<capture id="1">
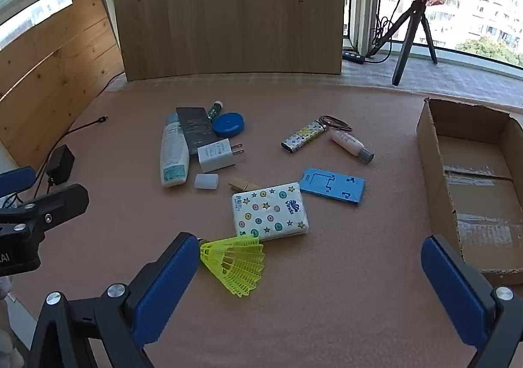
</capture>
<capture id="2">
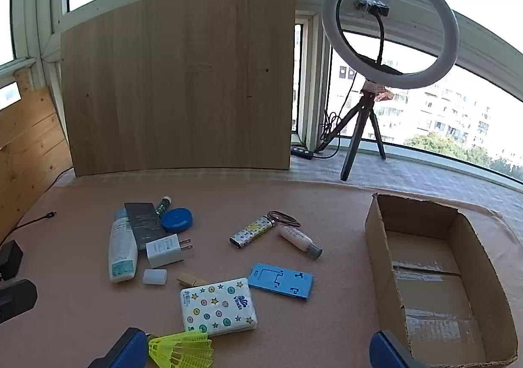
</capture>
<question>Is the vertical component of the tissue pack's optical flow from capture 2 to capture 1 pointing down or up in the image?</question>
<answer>Up.</answer>
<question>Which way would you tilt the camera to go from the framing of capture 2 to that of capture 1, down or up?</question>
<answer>Down.</answer>
